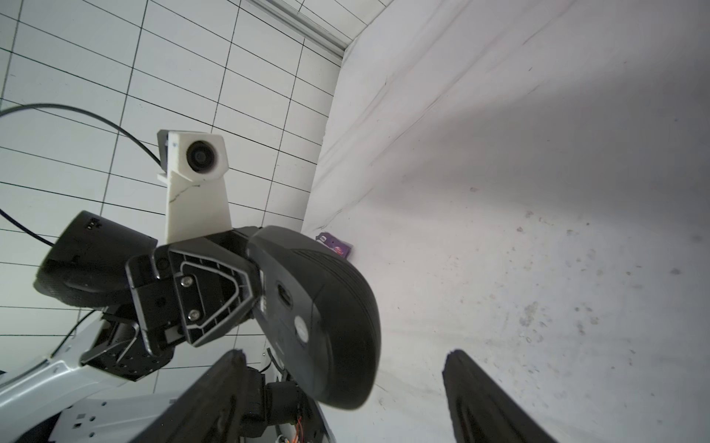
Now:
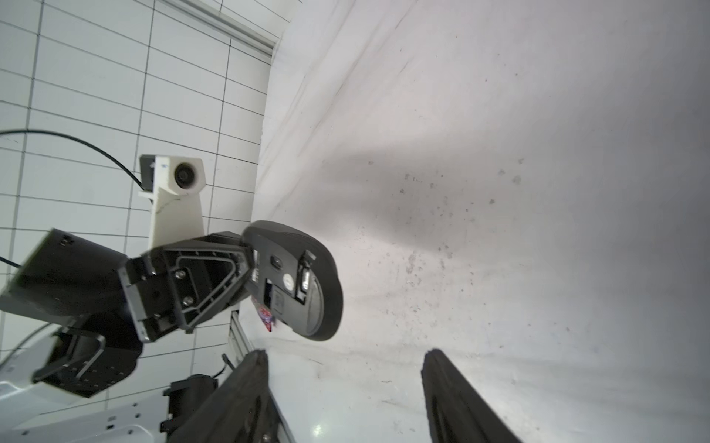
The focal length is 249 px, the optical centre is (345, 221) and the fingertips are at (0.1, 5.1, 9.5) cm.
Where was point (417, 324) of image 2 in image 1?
[532, 387]
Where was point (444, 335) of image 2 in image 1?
[577, 413]
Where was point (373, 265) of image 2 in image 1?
[468, 304]
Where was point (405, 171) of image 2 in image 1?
[526, 208]
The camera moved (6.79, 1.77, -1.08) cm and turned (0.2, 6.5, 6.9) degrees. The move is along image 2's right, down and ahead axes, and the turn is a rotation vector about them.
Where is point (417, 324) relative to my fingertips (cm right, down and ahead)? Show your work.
In image 1: (532, 387)
Lens distortion: small
Without the rotation = (532, 387) rotated by (-0.2, -6.5, -6.9) degrees = (508, 355)
Shift in x = 508 - 417 = 91 px
Pixels from centre = 508 - 345 = 163 px
Depth = (focal length * move right - pixels from centre * move ahead) / shift = (249 * 6.79 - 163 * (-1.08)) / 91 = (1690.71 - (-176.04)) / 91 = 1866.75 / 91 = 20.5 cm
Right of the camera ~ 5.9 cm
Down from the camera ~ 7.9 cm
Offset = (right, down, depth) - fingertips = (5.9, 7.9, 20.5) - (0.1, 5.1, 9.5) = (5.8, 2.8, 11.0) cm
Would closing now pinch that exact spot? no
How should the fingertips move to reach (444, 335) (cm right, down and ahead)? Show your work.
In image 1: (577, 413)
Lens distortion: small
Without the rotation = (577, 413) rotated by (-0.2, -6.5, -6.9) degrees = (548, 371)
Shift in x = 548 - 444 = 104 px
Pixels from centre = 548 - 345 = 203 px
Depth = (focal length * move right - pixels from centre * move ahead) / shift = (249 * 6.79 - 203 * (-1.08)) / 104 = (1690.71 - (-219.24)) / 104 = 1909.95 / 104 = 18.4 cm
Right of the camera ~ 7.3 cm
Down from the camera ~ 7.9 cm
Offset = (right, down, depth) - fingertips = (7.3, 7.9, 18.4) - (0.1, 5.1, 9.5) = (7.2, 2.8, 8.9) cm
Would closing now pinch that exact spot? no
